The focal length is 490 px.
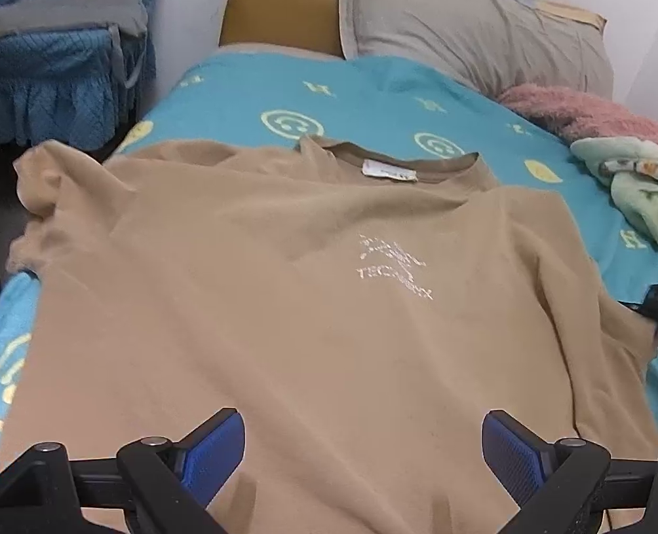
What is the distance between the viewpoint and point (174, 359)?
261 mm

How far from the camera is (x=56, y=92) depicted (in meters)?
0.758

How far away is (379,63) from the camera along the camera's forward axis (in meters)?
0.829

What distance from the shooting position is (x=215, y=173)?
397mm

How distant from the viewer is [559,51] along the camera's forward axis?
3.057 feet

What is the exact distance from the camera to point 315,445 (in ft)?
0.714

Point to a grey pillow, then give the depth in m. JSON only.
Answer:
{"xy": [464, 20], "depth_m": 0.882}

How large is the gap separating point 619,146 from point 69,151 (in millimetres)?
760

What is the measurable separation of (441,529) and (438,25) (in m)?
0.929

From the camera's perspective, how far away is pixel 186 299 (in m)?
0.295

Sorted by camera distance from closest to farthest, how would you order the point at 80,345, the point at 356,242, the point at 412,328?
the point at 80,345
the point at 412,328
the point at 356,242

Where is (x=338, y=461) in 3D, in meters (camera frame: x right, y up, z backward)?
(0.004, -0.088, -0.210)

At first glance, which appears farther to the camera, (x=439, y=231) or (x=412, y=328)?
(x=439, y=231)

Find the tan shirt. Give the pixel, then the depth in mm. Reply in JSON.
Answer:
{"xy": [309, 316], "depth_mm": 292}

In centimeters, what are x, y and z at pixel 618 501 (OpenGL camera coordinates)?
(6.0, -4.9, -8.1)

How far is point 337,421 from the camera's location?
23.3 centimetres

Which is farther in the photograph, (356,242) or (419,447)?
(356,242)

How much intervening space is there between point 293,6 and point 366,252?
0.786m

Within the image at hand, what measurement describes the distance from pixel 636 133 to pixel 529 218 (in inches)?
18.53
